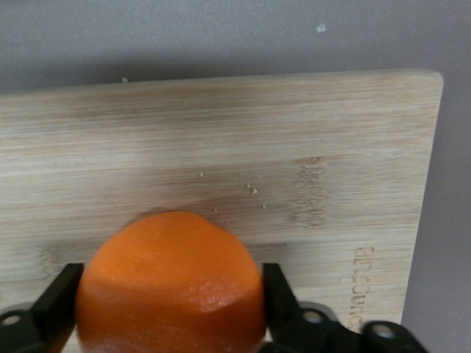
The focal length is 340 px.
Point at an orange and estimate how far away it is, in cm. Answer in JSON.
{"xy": [173, 284], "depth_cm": 11.7}
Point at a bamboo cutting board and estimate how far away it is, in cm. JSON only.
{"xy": [307, 164], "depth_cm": 15.3}
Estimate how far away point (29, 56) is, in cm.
14.7
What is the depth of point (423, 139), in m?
0.15
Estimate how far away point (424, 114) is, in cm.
14.8
